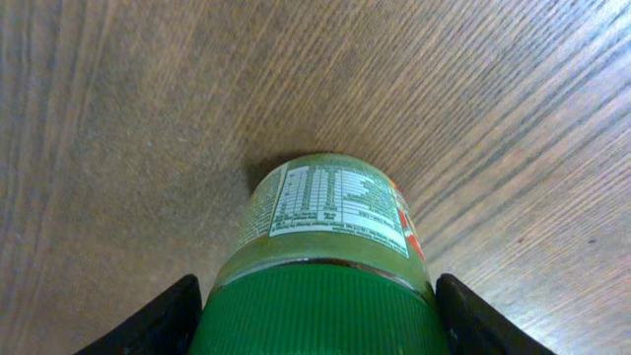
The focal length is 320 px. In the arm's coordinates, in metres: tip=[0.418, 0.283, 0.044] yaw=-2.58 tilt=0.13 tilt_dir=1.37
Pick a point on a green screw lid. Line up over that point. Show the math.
Green screw lid: pixel (315, 311)
Going straight down, the gripper lands at: (323, 202)
Error right in the picture ≈ 0.003 m
Error up in the picture ≈ 0.022 m (measured parallel to the ground, though from here the point appears below the landing spot)
Picture right, in the arm's axes = (cos(yaw), sin(yaw)) = (cos(-2.58), sin(-2.58)) = (-0.846, -0.533)
Picture up, in the arm's axes = (-sin(yaw), cos(yaw)) = (0.533, -0.846)
Move = error right × picture right + error up × picture up = 0.003 × (-0.846, -0.533) + 0.022 × (0.533, -0.846) = (0.009, -0.020) m
New position = tip + move = (0.418, 0.283) + (0.009, -0.020) = (0.427, 0.263) m
Length of the move = √(0.009² + (-0.020)²) = 0.022 m
Lined up before moving (within 0.02 m)? 0.022 ≥ 0.02, so no
